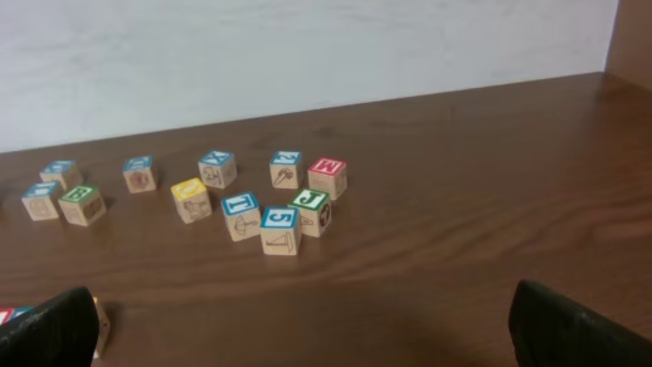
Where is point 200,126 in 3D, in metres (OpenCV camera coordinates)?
(-0.188, -0.086, 0.598)

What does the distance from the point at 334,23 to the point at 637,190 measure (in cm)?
39.5

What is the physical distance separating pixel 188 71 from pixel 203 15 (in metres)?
0.079

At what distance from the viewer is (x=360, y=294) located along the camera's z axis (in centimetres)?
31.5

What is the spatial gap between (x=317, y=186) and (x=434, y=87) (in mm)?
322

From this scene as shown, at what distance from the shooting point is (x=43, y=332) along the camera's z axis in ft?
0.236

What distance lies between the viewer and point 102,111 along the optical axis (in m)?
0.564

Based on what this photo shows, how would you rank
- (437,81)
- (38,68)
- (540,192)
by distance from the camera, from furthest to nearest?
(437,81) > (38,68) > (540,192)

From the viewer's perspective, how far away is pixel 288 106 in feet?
2.008

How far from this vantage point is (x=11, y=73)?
0.516 m

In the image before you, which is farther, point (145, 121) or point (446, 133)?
point (145, 121)

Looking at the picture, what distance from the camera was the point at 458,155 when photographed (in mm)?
481

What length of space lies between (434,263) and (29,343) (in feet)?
1.003

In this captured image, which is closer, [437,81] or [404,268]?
[404,268]

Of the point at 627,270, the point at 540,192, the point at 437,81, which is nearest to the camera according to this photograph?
the point at 627,270

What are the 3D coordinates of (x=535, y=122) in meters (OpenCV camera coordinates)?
(0.268, -0.079, 0.540)

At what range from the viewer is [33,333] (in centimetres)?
7.0

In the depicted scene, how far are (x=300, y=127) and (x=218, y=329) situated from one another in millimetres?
337

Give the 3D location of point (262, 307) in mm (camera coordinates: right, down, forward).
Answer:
(-48, 94, 308)

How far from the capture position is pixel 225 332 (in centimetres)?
29.1

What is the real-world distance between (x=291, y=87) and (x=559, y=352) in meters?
0.552

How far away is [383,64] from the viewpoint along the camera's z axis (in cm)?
60.4
